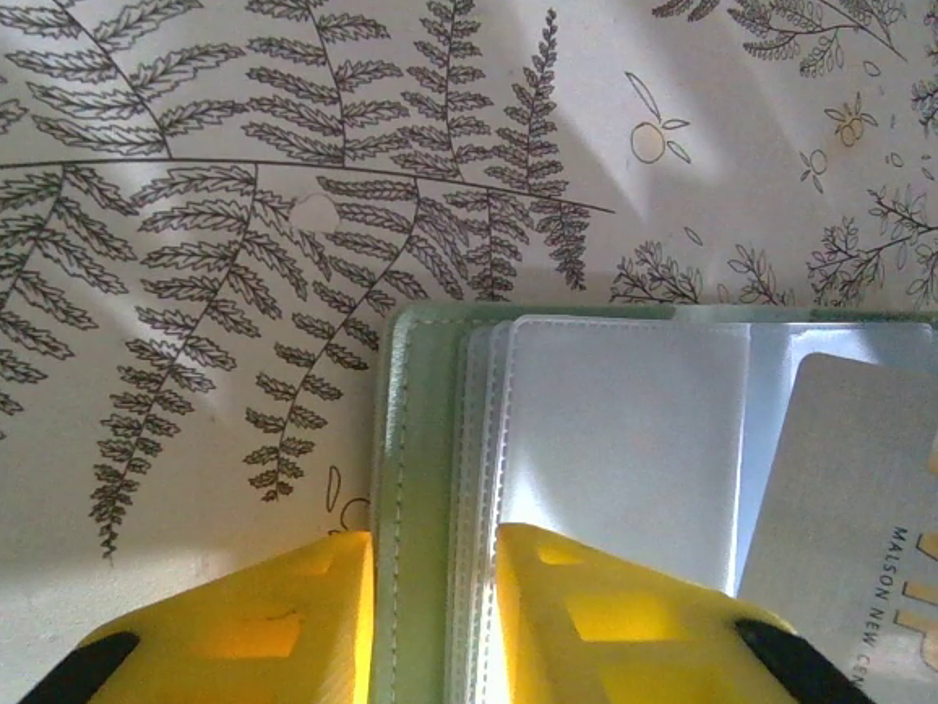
What's the lateral misalignment of the pale credit card relative to the jaws in cm?

Right: 7.3 cm

Tell me how much farther the gripper must advance to line up with the pale credit card. [cm]

Approx. 1.4 cm

In the gripper's own coordinates, how far up or down is the pale credit card from its approach axis in cm?

Down: 1.5 cm

